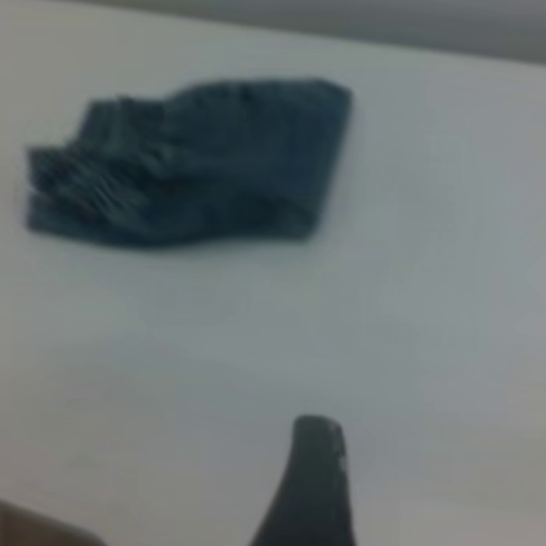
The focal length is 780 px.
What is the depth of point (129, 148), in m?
0.715
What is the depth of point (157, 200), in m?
0.685
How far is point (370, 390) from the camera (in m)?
0.566
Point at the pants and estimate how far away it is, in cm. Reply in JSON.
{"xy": [209, 162], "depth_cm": 70.1}
